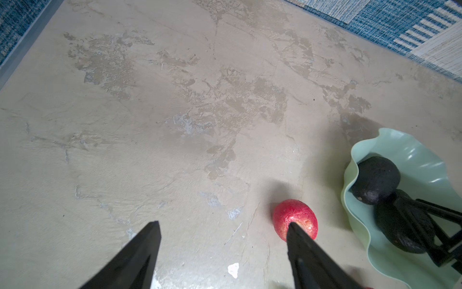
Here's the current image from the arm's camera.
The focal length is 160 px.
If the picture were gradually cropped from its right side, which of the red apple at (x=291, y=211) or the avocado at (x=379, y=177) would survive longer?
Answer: the red apple
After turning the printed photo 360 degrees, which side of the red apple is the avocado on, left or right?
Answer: right
